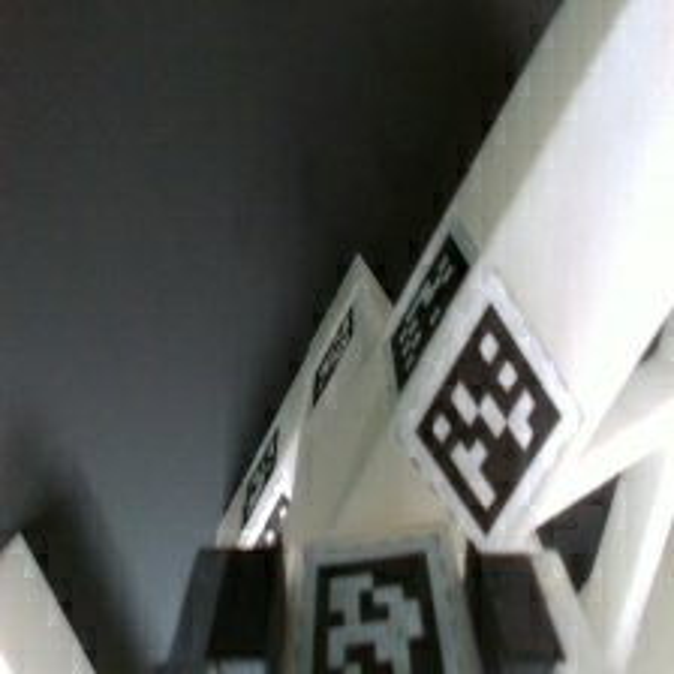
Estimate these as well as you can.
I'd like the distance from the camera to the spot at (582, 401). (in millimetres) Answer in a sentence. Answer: Relative to the camera, the spot at (582, 401) sits at a depth of 94 mm.
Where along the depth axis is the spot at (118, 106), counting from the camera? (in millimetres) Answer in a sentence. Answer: Relative to the camera, the spot at (118, 106) sits at a depth of 179 mm.
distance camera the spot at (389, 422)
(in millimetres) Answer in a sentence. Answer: In this image, the depth of the spot at (389, 422) is roughly 95 mm.
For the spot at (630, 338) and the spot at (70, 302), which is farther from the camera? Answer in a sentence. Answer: In this photo, of the spot at (630, 338) and the spot at (70, 302), the more distant one is the spot at (70, 302).
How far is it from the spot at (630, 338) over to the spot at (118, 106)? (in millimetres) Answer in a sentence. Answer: The vector from the spot at (630, 338) to the spot at (118, 106) has a length of 171 mm.
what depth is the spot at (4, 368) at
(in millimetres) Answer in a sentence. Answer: The spot at (4, 368) lies at roughly 197 mm from the camera.
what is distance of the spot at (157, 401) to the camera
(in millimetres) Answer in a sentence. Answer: The spot at (157, 401) has a depth from the camera of 200 mm.
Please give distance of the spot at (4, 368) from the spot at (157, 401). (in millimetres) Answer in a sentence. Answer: From the spot at (4, 368) to the spot at (157, 401) it is 63 mm.
